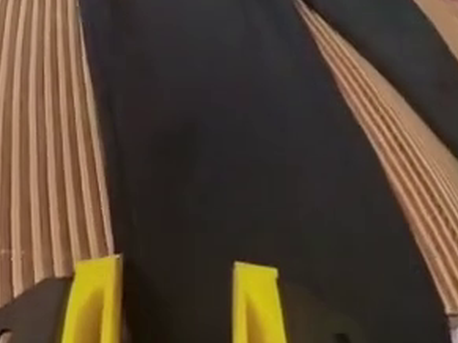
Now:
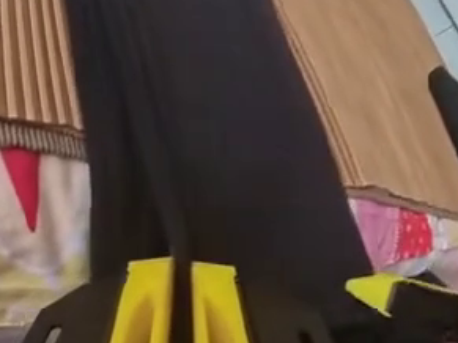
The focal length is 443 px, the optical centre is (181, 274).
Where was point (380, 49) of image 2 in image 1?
out of view
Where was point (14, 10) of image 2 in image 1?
[26, 196]
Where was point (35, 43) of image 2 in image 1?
[50, 234]
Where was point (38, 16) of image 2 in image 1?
[55, 197]
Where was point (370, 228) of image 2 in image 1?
out of view
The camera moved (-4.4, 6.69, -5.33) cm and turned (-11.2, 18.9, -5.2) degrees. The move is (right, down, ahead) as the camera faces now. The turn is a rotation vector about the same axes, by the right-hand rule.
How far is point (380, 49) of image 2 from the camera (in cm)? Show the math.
Match in image 1: out of view, so can't triangulate
Depth: about 73.7 cm
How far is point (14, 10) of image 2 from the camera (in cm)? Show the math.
Match in image 1: (26, 196)
Lens distortion: too large to triangulate
Depth: about 23.0 cm
